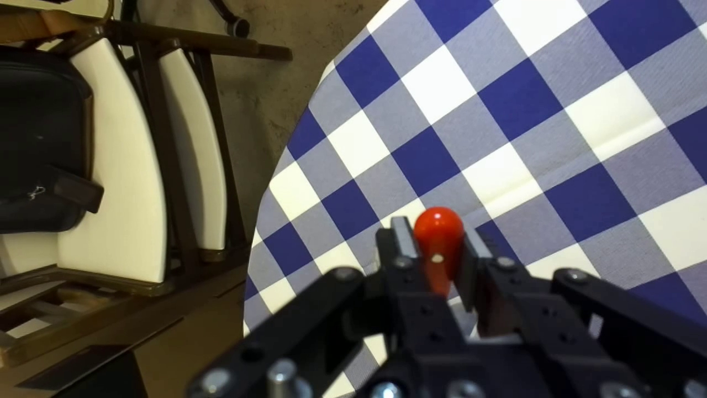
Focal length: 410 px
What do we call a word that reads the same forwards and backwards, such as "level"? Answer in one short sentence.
It is called a palindrome.

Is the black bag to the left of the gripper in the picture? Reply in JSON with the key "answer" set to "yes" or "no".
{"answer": "yes"}

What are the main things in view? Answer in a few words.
Gripper, red object, checkered tablecloth, chairs, black bag, floor

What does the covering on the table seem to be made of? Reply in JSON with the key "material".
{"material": "fabric"}

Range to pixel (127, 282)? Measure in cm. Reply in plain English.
It's about 77.8 cm away.

